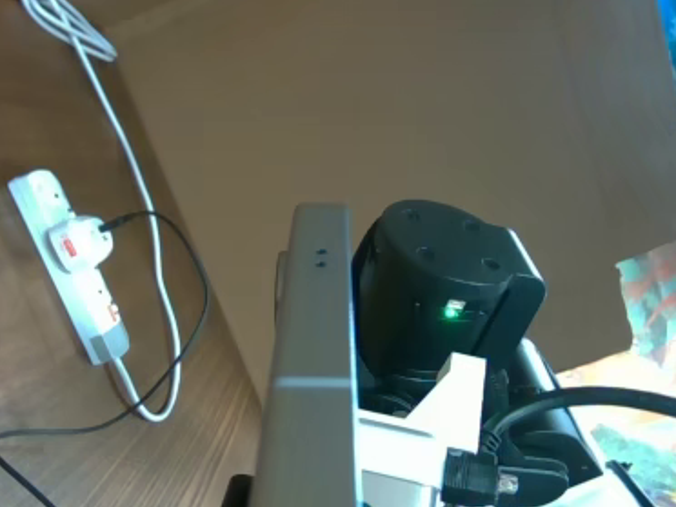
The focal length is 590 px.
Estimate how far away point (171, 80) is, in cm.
91.3
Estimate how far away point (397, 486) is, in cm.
14.8
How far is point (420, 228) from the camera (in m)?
0.230
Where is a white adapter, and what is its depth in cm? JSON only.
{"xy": [71, 242], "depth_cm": 56.6}
